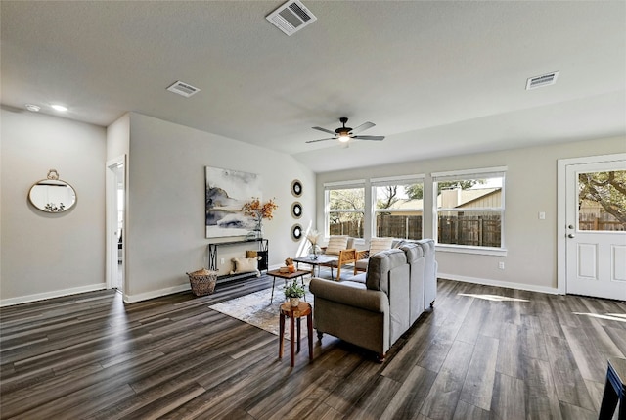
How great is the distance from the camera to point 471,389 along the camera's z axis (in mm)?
2033

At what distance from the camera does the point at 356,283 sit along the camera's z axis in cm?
276

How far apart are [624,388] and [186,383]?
8.79ft

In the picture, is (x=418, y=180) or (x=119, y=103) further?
(x=418, y=180)

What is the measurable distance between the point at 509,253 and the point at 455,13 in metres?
4.41

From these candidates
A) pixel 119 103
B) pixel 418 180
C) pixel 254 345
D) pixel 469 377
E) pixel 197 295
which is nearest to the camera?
pixel 469 377

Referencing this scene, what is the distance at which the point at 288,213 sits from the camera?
6.57 metres

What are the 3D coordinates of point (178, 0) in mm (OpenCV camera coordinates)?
(-943, -1468, 1848)

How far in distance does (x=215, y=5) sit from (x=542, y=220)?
5.60 metres

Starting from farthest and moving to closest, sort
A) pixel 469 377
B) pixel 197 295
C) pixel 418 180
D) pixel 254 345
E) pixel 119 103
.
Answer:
pixel 418 180 → pixel 197 295 → pixel 119 103 → pixel 254 345 → pixel 469 377

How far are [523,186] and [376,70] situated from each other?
12.5 ft

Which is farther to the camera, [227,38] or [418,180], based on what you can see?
[418,180]

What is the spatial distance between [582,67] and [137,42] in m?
4.25

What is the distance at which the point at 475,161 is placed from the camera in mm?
5121

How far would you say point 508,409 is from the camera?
1821mm

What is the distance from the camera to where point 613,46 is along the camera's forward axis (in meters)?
2.30

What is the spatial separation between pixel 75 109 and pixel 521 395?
6.04 metres

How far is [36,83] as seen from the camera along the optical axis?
307cm

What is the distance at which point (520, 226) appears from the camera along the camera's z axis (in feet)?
15.5

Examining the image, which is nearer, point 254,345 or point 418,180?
point 254,345

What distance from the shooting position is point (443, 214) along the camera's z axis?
18.2ft

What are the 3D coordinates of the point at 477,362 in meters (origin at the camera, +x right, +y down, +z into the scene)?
(1.50, 1.39, 2.39)

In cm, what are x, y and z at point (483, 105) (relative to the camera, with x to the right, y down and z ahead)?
(233, -143, 359)
